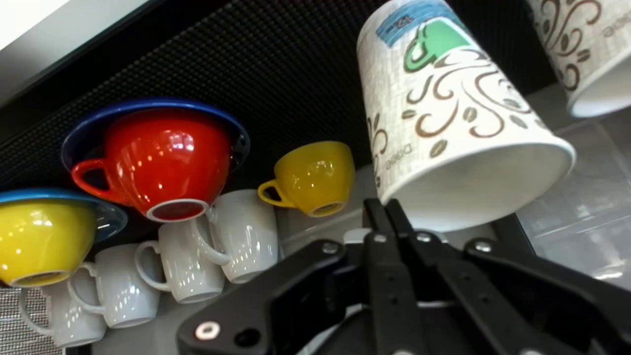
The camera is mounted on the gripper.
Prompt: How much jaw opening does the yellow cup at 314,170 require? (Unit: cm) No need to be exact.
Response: It measures about 9 cm.

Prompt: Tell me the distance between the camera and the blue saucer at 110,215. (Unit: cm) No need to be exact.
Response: Around 36 cm.

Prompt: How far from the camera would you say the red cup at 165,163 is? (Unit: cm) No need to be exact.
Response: The red cup at 165,163 sits about 25 cm away.

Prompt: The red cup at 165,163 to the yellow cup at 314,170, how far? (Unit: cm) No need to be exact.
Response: The distance is about 17 cm.

